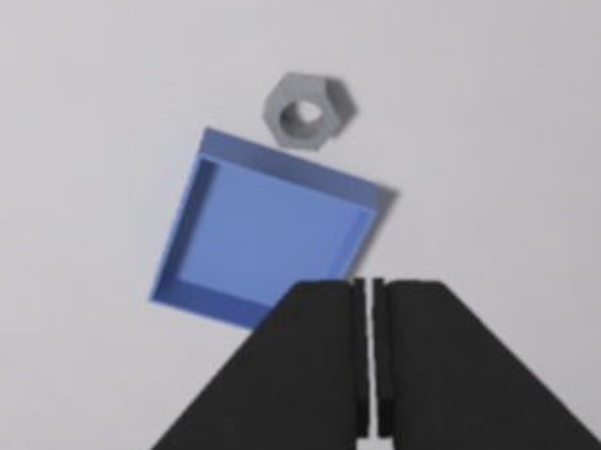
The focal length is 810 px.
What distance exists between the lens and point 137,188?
1.397ft

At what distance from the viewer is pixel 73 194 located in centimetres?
43.0

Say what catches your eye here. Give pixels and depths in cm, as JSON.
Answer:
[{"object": "tray", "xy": [257, 230], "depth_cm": 43.5}, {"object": "nut", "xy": [301, 130], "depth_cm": 39.0}]

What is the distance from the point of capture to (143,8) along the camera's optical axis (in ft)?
1.197

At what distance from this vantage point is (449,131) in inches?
15.57

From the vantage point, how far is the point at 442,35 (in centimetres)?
36.5

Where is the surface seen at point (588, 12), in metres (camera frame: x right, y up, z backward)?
(0.128, 0.095, -0.355)

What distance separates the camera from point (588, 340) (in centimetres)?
47.6

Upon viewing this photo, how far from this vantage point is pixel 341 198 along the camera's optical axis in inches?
15.50

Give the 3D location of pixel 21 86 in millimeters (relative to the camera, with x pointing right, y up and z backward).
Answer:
(-134, 67, -393)

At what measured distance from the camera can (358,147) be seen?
403mm
